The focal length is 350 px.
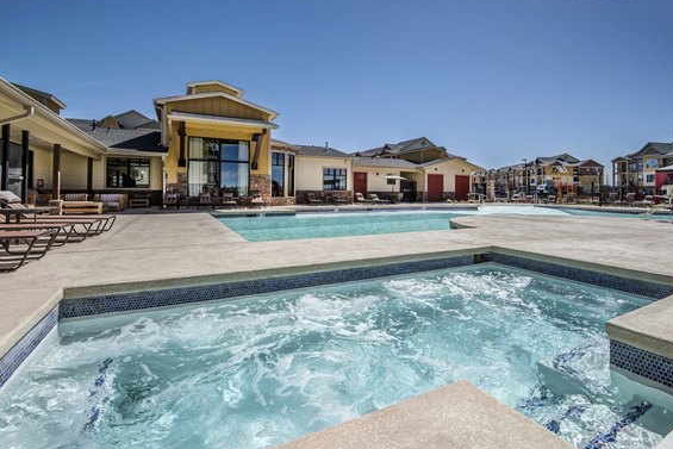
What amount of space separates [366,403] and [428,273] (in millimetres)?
3101

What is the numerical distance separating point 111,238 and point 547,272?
23.8 feet

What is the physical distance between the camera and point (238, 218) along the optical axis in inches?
471

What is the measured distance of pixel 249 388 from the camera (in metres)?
2.65

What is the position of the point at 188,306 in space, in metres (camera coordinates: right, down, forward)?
(-1.62, 0.90, 3.76)

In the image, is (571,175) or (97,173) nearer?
(97,173)

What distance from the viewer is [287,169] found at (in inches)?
732

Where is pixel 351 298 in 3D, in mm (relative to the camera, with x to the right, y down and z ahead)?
(194, 937, 4404)

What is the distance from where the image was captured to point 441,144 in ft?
94.1

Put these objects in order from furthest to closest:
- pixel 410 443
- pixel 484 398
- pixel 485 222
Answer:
pixel 485 222 > pixel 484 398 > pixel 410 443

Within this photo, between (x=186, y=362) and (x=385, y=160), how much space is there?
76.6ft

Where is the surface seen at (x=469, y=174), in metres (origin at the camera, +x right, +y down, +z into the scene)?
(10.13, -3.81, 26.55)

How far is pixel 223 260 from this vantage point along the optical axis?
4535 millimetres

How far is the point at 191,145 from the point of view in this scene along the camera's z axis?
1465 centimetres

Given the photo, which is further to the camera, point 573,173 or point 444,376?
point 573,173

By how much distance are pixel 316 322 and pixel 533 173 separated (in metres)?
63.1

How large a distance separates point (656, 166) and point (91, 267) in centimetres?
5468

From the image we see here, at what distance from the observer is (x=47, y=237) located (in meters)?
6.30

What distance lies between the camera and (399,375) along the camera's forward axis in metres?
2.87

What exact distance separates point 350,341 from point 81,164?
52.0 ft

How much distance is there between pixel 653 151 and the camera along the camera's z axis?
41939mm

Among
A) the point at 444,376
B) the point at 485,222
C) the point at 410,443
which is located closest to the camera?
the point at 410,443
